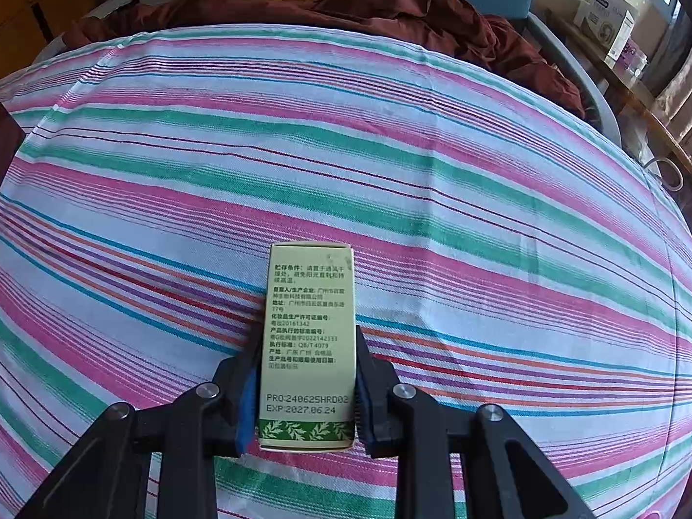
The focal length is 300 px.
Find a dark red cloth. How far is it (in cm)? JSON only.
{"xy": [362, 12], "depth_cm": 29.5}
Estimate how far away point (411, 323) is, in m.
0.123
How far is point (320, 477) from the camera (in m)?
0.096
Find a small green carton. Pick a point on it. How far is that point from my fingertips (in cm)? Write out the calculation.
Where the fingertips would meet: at (309, 337), depth ≈ 12.9 cm
Small green carton: at (308, 343), depth ≈ 9.3 cm
Ahead = object depth - fingertip depth = 9.3 - 12.9 = -3.6 cm
Right of the fingertips ≈ -0.1 cm
Down from the fingertips ≈ -0.8 cm
Total distance = √(ahead² + right² + down²) = √((-3.6)² + (-0.1)² + (-0.8)²) = 3.7 cm
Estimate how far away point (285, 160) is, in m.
0.158
